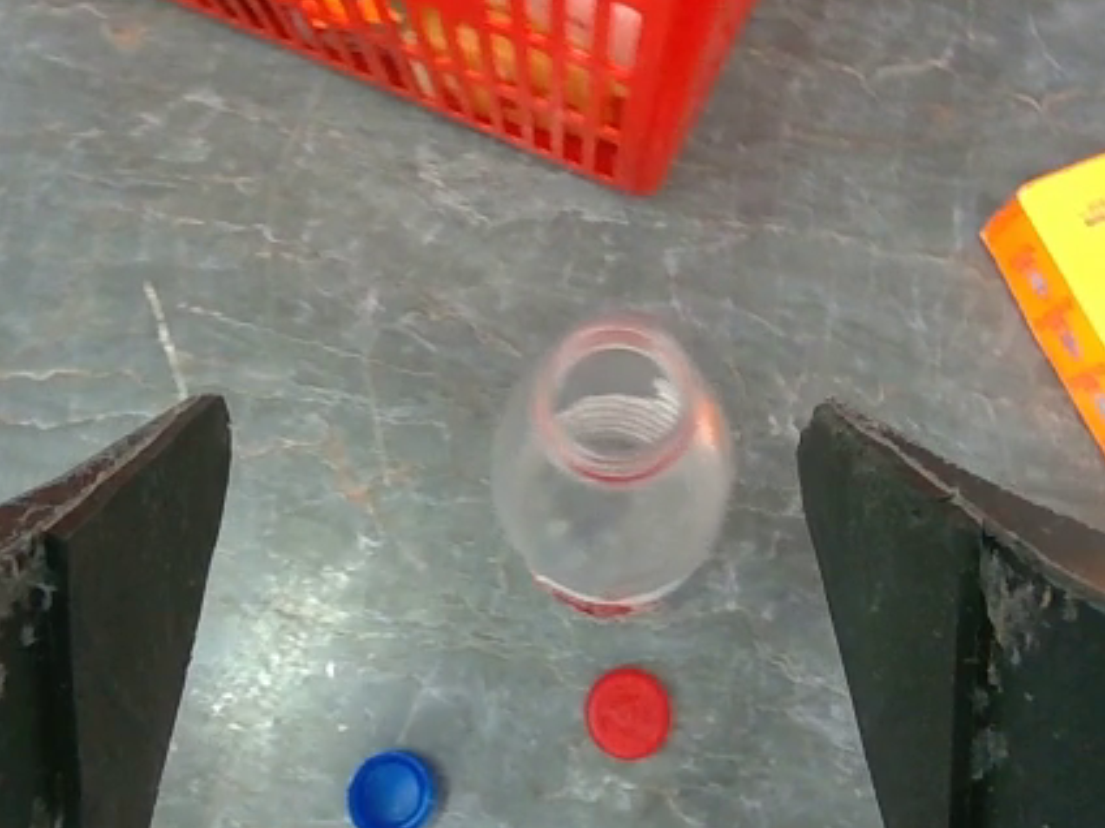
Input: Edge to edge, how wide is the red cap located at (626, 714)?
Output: 30 mm
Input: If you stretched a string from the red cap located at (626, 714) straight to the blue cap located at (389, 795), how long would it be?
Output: 91 mm
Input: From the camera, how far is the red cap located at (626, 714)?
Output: 367 mm
